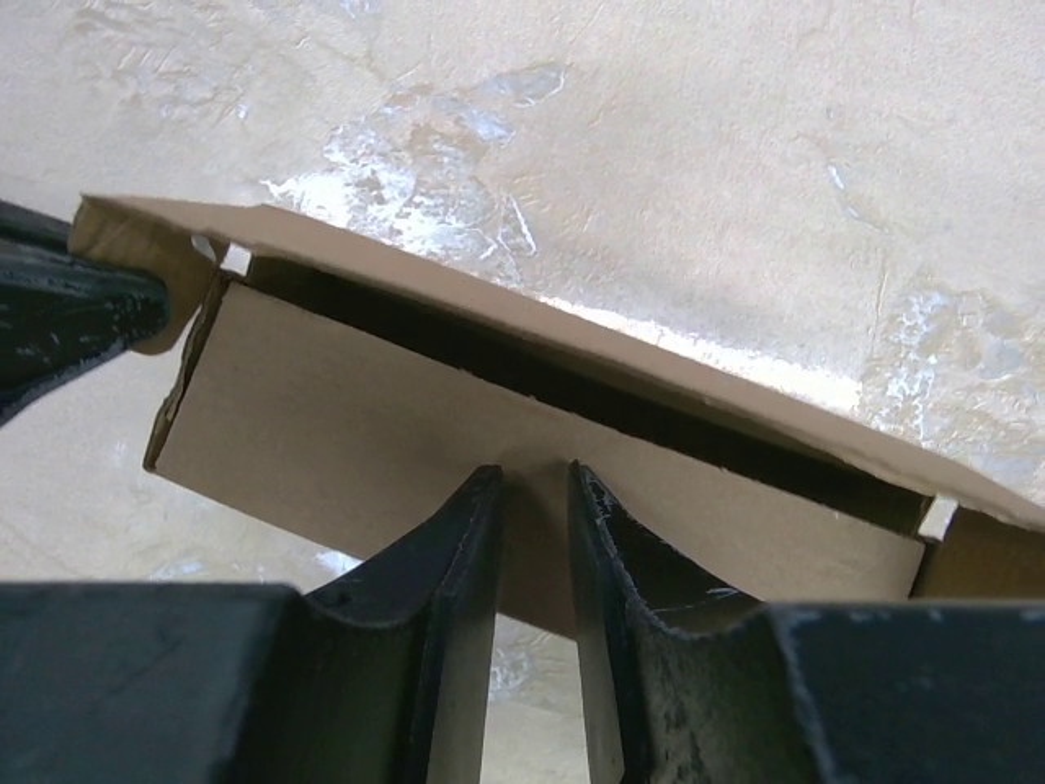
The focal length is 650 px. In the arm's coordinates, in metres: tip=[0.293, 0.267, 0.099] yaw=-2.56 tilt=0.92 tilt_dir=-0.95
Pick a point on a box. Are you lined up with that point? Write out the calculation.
Box: pixel (356, 371)
Going straight down, the gripper lands at: (529, 479)
Gap right in the picture ≈ -0.040 m
Gap up in the picture ≈ 0.025 m
Picture right, in the arm's axes = (cos(yaw), sin(yaw)) = (cos(-2.56), sin(-2.56)) = (-0.836, -0.549)
Picture up, in the arm's axes = (-sin(yaw), cos(yaw)) = (0.549, -0.836)
Move = gap right × picture right + gap up × picture up = -0.040 × (-0.836, -0.549) + 0.025 × (0.549, -0.836) = (0.047, 0.001) m
Goal = tip + move = (0.293, 0.267) + (0.047, 0.001) = (0.340, 0.268) m
Distance to move = √(0.047² + 0.001²) = 0.047 m
Lined up (within 0.02 m)? 0.047 ≥ 0.02, so no
